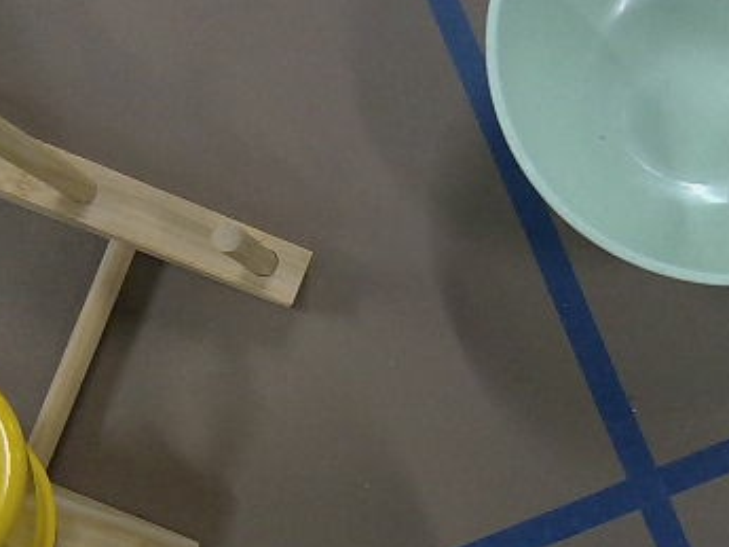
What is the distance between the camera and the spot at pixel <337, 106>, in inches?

I'd say 13.1 inches.

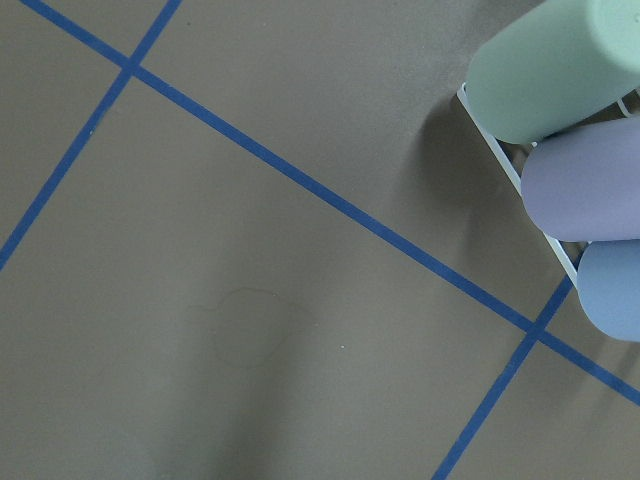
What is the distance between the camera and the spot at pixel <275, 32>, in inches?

I'd say 15.1 inches.

